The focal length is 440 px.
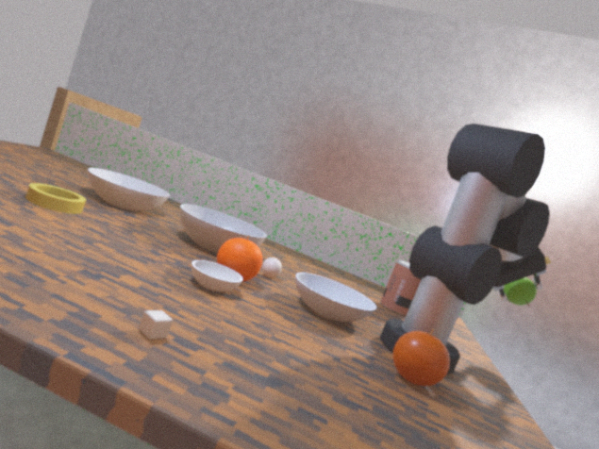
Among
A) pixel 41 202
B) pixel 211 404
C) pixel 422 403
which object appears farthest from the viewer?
pixel 41 202

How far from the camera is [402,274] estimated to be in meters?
0.994

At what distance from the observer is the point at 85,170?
1.301m

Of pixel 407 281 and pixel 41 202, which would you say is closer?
pixel 41 202

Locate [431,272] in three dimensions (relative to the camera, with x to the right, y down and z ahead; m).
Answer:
(0.211, 0.076, 0.718)

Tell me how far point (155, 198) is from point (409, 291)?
23.86 inches

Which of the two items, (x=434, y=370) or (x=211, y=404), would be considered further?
(x=434, y=370)

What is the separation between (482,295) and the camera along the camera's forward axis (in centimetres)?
71.8

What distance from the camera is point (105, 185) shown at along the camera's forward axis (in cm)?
93.8

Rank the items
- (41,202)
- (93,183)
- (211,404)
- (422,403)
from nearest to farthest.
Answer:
(211,404)
(422,403)
(41,202)
(93,183)

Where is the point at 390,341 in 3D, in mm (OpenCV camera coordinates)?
(146, 190, 723)

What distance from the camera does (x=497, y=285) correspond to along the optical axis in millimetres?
874

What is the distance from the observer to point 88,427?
145.1 cm

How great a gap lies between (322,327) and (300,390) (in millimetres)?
236

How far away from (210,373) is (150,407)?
3.61 inches

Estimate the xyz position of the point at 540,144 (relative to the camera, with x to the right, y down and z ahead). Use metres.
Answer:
(0.361, -0.119, 0.675)

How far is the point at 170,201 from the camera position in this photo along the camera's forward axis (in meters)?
1.327

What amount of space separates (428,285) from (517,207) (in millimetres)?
190

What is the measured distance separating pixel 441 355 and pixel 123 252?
0.497 m

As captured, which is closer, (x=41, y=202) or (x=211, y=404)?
(x=211, y=404)

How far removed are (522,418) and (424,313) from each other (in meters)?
0.193

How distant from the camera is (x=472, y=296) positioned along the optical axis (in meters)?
0.697

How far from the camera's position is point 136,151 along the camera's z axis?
56.80 inches
